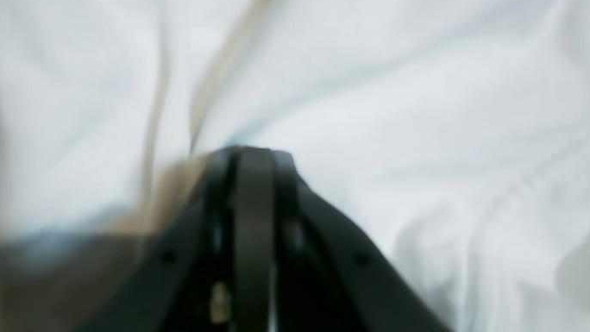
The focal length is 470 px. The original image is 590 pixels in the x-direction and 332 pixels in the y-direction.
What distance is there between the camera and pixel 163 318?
0.068 meters

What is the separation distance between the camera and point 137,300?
71 millimetres

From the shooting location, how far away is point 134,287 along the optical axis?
0.242 feet

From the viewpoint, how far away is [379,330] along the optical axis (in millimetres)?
66
